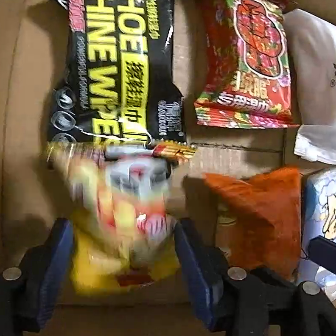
**Question:** Estimate the distance from the camera to the spot at pixel (118, 172). Use centimeters.
**Answer:** 11.9

**Question:** distance from camera to the spot at pixel (256, 310) (centimeters)?
**Answer:** 6.5

**Question:** Which is farther out, the spot at pixel (177, 303) or the spot at pixel (159, 46)?
**Answer:** spot at pixel (177, 303)

**Question:** How far is the blurred yellow snack packet near (120, 206) from where the picture was taken (centimeters)?
**Answer:** 11.2

**Question:** The spot at pixel (189, 0) or the spot at pixel (118, 167): which one is nearer the camera?
**Answer:** spot at pixel (118, 167)

**Question:** Tell me the distance from the viewpoint to the spot at pixel (295, 113). Use centimeters.
**Answer:** 18.2

